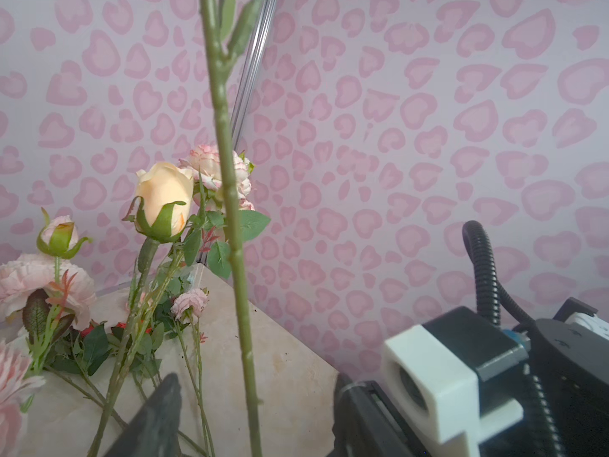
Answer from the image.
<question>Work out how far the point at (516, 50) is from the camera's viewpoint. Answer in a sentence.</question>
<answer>In camera coordinates, the point at (516, 50) has a depth of 616 millimeters.</answer>
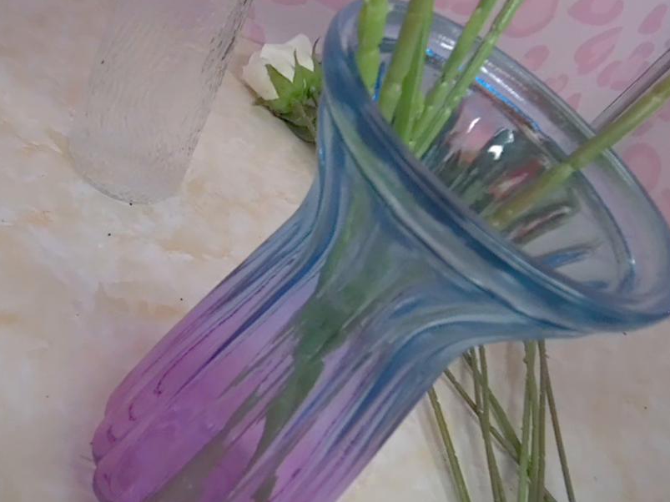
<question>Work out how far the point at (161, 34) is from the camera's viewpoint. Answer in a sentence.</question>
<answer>In camera coordinates, the point at (161, 34) has a depth of 299 millimeters.</answer>
